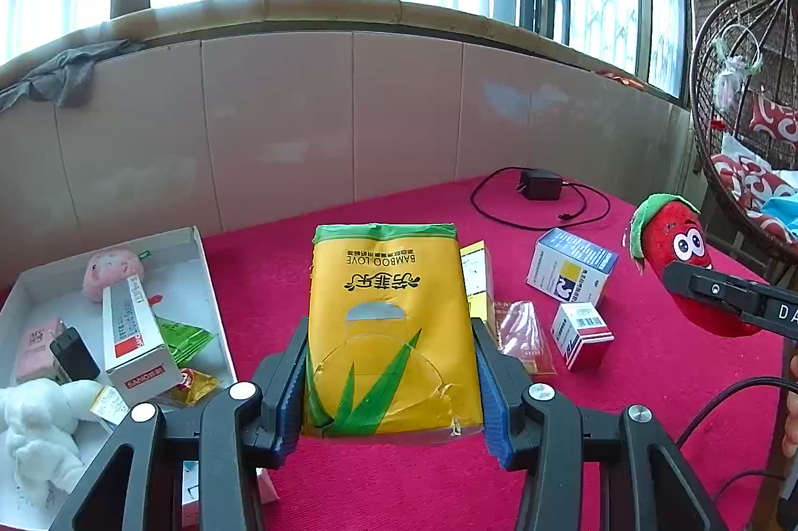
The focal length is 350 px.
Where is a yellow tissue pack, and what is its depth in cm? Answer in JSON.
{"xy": [392, 370], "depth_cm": 9.0}
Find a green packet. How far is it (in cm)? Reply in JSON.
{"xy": [185, 339], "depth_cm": 21.8}
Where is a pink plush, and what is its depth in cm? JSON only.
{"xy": [110, 265], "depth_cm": 26.6}
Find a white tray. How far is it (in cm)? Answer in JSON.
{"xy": [194, 306], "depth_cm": 29.1}
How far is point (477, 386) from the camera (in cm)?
9.0
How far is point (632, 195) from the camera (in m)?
1.206
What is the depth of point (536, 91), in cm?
62.8
